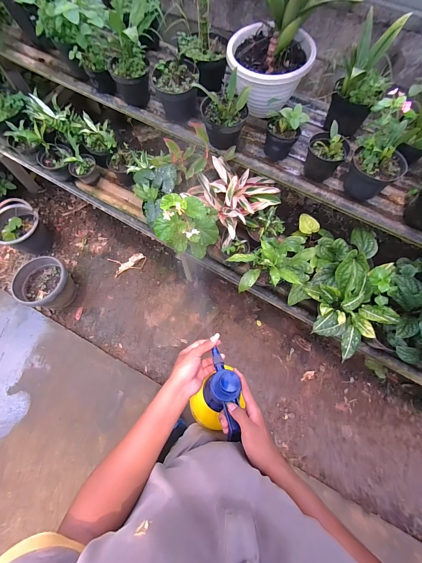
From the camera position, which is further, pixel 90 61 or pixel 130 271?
pixel 130 271

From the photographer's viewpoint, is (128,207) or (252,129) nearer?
(252,129)

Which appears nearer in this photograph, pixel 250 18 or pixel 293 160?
pixel 293 160

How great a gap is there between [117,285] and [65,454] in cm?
93.5

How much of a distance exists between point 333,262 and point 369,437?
97.5 cm

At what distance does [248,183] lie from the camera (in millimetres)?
1082

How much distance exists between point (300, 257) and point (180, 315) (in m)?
0.865

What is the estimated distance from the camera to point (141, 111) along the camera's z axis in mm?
1142

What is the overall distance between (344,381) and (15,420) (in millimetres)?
1778

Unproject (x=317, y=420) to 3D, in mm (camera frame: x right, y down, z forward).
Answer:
(557, 730, 1308)

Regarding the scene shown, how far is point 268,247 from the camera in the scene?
0.974m

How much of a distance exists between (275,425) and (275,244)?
952 mm

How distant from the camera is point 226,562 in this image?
0.597ft

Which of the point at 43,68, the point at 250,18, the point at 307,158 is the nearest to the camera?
the point at 307,158

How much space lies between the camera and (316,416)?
131.5cm

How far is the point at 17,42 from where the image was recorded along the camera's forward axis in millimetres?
1281

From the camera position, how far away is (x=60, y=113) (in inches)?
49.61

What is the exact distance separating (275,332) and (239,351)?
24.8 cm

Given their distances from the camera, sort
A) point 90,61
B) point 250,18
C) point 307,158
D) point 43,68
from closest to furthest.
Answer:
point 307,158 → point 90,61 → point 43,68 → point 250,18

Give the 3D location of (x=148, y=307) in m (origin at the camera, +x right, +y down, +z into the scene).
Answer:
(-0.386, 0.161, 1.548)

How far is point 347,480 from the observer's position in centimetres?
122.4

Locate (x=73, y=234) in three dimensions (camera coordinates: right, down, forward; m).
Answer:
(-0.983, -0.333, 1.782)

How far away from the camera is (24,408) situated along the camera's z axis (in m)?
1.334
